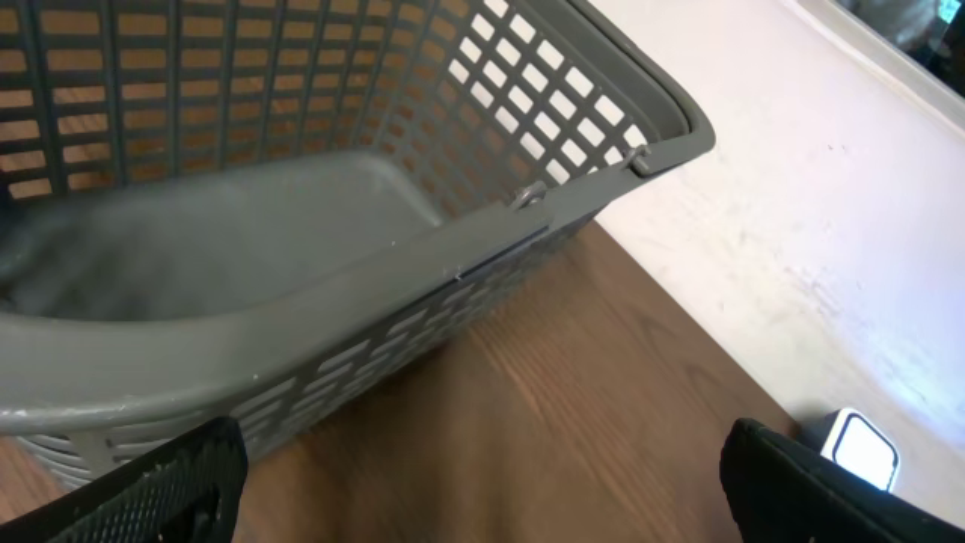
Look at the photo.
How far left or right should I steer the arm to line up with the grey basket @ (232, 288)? 193 millimetres left
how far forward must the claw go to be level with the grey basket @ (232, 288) 257 millimetres
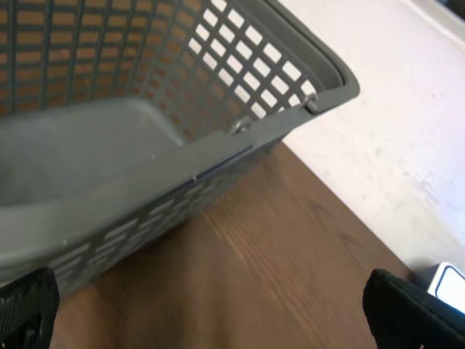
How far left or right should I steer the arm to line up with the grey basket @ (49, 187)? 192 millimetres left
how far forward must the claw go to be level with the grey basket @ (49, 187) 255 millimetres
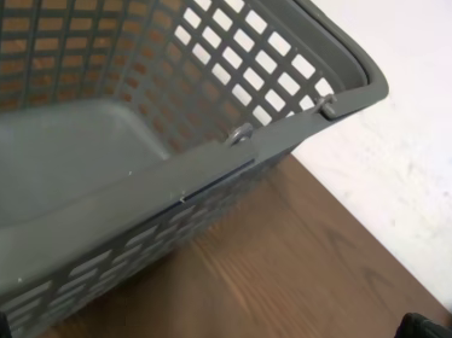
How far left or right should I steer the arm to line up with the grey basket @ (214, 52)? 11 millimetres right
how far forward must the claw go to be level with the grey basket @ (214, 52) 390 millimetres
